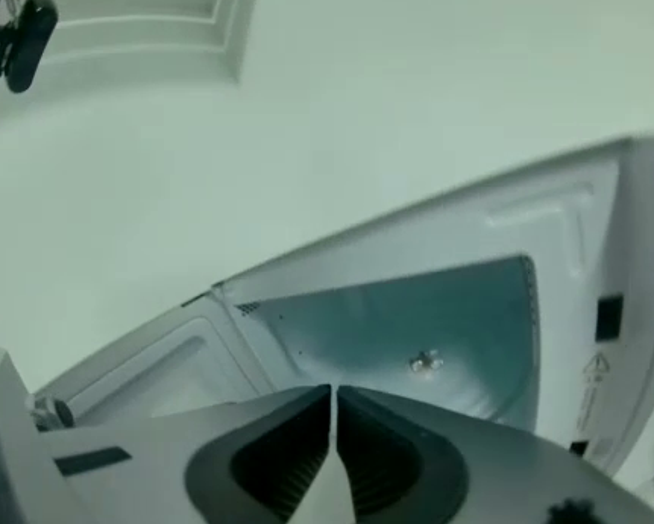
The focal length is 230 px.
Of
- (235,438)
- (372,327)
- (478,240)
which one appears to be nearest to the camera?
(235,438)

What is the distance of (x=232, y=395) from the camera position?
24.3 centimetres

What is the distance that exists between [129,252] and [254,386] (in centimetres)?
41.1

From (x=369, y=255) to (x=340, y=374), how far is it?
308 millimetres

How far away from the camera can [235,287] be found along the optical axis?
236 mm

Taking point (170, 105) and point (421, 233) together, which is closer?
point (421, 233)

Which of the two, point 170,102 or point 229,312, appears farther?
point 170,102

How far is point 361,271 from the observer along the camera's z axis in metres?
0.13

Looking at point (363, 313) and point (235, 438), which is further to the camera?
point (363, 313)

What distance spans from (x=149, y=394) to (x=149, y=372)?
0.087 feet

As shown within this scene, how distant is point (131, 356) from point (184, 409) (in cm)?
8.6

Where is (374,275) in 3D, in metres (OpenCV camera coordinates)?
(0.026, 0.007, 0.123)

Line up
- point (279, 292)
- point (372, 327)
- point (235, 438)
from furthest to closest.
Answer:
point (372, 327) → point (279, 292) → point (235, 438)

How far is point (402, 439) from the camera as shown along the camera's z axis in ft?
0.19

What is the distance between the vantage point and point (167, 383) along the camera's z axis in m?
0.20

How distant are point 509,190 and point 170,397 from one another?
328mm

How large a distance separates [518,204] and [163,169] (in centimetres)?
67.8

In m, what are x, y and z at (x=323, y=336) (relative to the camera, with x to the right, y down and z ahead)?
(-0.006, 0.127, 0.379)

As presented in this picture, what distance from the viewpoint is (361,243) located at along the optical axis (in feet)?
0.39

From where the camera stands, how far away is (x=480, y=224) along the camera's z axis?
8.0 cm

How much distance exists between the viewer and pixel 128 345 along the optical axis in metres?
0.18

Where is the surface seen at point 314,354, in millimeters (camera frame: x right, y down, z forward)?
(-21, 152, 358)

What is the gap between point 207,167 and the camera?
572mm
